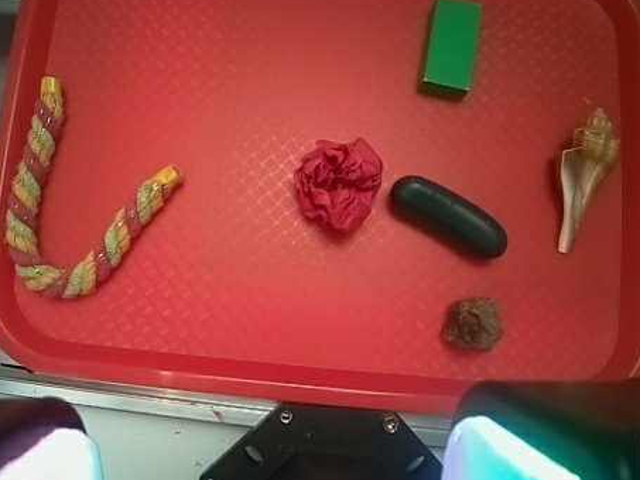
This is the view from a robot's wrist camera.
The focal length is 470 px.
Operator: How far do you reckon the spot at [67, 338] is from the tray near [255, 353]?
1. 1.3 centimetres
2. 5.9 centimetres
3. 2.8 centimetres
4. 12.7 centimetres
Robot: 4
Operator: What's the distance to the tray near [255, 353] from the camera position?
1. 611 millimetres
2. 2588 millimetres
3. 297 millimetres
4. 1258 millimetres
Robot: 3
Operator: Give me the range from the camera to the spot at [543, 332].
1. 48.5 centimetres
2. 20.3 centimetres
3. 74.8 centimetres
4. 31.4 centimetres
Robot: 4
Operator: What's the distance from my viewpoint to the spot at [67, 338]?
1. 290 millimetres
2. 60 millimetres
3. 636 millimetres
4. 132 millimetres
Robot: 1
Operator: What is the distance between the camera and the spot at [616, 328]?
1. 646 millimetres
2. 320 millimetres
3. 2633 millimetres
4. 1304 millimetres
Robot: 2
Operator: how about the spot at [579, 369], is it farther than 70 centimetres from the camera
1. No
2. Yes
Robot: 1
